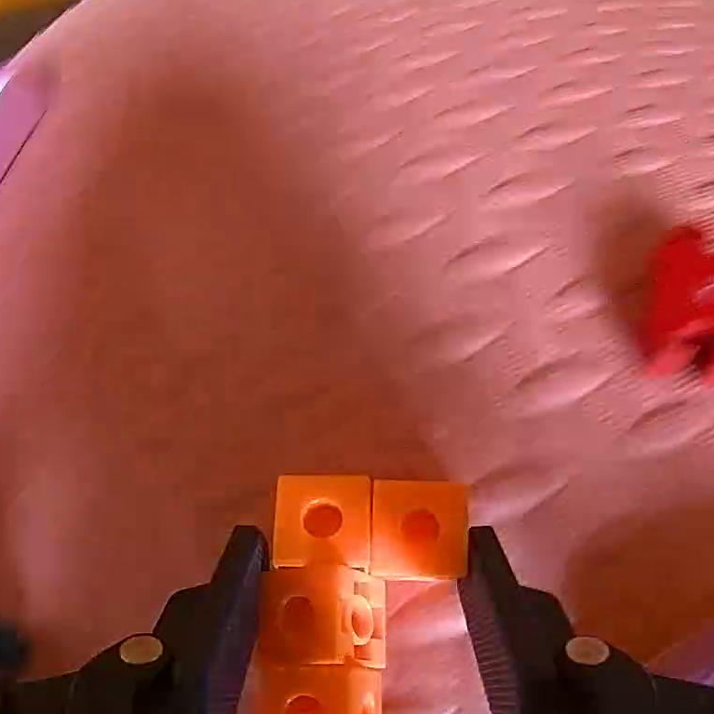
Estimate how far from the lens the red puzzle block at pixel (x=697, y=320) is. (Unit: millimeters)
126 mm
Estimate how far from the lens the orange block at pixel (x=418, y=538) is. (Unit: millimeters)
111 mm
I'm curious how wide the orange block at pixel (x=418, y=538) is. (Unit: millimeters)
19 mm
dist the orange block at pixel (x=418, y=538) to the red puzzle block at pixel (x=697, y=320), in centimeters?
8.8 cm
